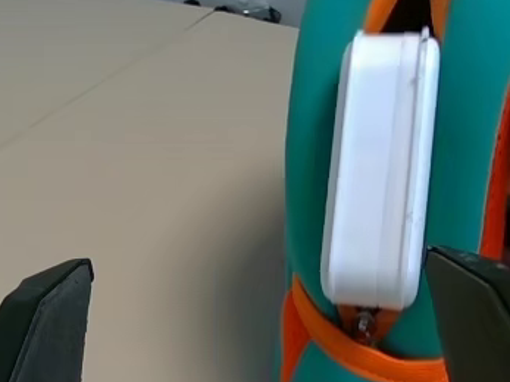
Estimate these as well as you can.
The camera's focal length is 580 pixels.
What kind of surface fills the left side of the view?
A plain beige, table-like surface
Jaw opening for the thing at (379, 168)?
30 mm
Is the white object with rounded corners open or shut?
It looks shut.
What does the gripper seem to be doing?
It seems to be handling a white box-shaped object at a teal and orange item.
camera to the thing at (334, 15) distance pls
206 mm
